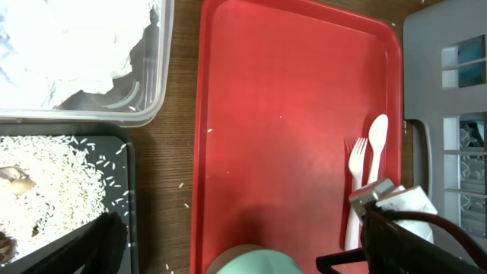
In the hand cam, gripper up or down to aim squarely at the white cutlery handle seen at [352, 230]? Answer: down
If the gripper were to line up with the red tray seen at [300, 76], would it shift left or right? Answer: right
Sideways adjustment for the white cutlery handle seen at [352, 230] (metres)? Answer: right by 0.147 metres
